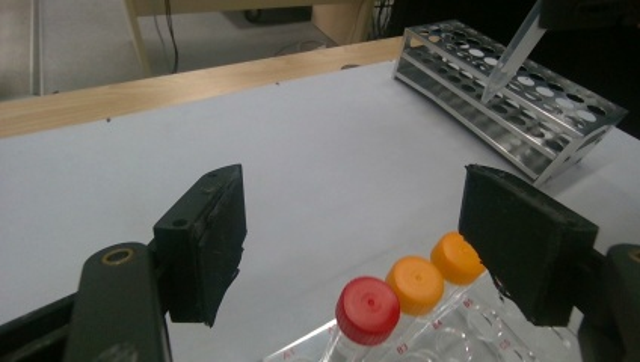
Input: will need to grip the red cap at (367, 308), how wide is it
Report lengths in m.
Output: Approximately 0.020 meters.
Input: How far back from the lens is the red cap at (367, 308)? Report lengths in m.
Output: Approximately 0.110 meters.
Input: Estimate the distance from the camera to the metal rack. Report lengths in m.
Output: Approximately 0.323 meters.
